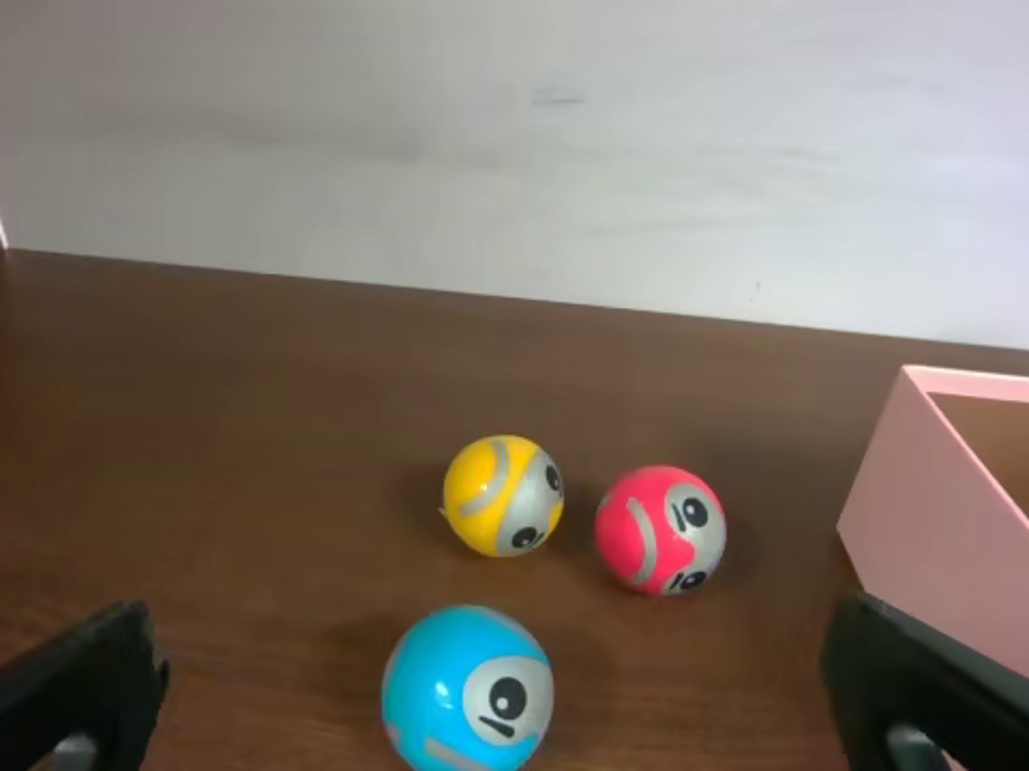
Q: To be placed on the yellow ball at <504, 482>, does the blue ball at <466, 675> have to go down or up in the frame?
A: Up
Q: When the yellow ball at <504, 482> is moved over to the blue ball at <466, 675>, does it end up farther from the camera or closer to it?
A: Closer
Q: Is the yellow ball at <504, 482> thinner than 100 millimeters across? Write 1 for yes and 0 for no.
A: 1
